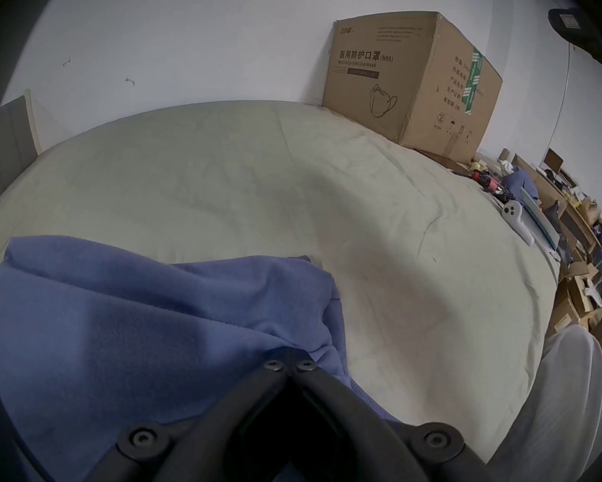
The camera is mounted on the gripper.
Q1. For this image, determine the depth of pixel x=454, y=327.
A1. I'd estimate 0.150 m.

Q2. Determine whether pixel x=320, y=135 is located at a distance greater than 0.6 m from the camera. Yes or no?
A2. no

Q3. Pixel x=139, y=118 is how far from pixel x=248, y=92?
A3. Roughly 0.511 m.

